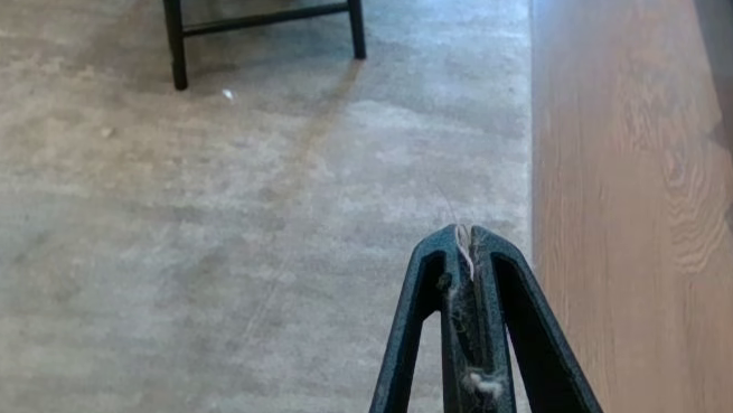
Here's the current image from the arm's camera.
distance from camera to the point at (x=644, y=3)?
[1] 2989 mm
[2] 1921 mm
2
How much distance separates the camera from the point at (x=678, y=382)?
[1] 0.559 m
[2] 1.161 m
2
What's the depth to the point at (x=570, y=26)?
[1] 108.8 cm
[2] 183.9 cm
2
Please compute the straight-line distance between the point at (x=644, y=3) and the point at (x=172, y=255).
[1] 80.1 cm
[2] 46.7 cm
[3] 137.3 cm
3
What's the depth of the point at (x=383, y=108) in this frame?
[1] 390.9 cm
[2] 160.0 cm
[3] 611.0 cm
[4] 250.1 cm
2
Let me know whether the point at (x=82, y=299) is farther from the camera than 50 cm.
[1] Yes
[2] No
1
